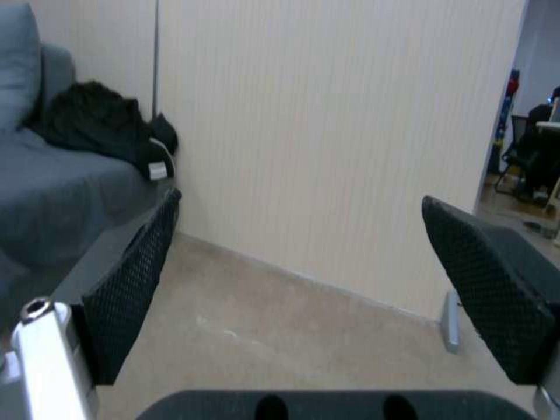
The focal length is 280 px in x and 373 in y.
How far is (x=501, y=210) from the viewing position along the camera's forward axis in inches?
124.84

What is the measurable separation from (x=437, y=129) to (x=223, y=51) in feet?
2.772

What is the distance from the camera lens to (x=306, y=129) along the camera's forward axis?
1125 millimetres

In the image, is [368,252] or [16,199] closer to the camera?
[16,199]

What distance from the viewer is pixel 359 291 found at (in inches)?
46.05

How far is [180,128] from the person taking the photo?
1.255 m

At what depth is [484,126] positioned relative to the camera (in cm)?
97.4

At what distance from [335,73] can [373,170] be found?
0.307 meters

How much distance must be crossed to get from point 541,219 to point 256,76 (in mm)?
3522

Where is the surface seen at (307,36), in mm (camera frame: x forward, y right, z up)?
(1067, 97, 491)

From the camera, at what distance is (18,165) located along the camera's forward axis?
0.792 metres

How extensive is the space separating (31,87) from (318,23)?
3.862 feet

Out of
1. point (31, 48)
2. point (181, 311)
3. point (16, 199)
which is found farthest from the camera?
point (31, 48)

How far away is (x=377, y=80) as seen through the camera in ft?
3.391

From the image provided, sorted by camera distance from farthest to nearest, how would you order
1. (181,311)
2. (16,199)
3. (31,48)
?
1. (31,48)
2. (181,311)
3. (16,199)

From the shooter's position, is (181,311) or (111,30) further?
(111,30)

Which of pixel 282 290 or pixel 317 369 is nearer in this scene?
pixel 317 369

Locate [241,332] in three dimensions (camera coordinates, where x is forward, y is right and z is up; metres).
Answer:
(0.877, -0.123, -0.280)

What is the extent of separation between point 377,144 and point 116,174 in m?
0.920

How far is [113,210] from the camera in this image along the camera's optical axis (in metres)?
0.939

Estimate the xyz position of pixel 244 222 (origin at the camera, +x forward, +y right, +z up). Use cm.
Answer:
(125.5, -16.2, -3.7)

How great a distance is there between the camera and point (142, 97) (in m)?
1.269

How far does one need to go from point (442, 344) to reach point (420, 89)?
67.9cm
